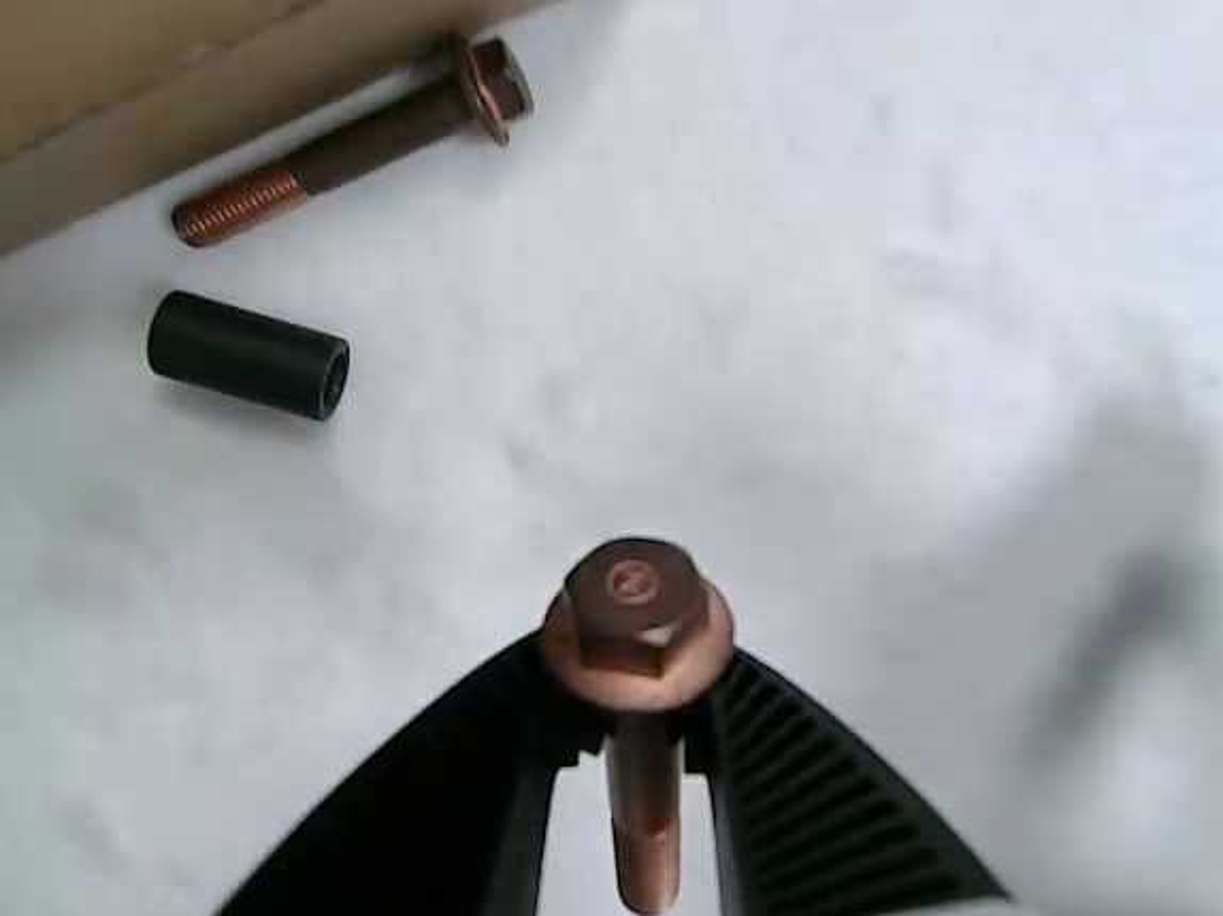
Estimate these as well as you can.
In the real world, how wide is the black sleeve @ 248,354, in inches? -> Around 0.7 in across.
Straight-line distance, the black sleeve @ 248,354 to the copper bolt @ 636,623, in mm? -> roughly 123 mm
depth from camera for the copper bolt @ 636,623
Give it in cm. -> The camera is 11.2 cm from the copper bolt @ 636,623.
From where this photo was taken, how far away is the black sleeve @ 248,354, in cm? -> Approximately 19.3 cm.
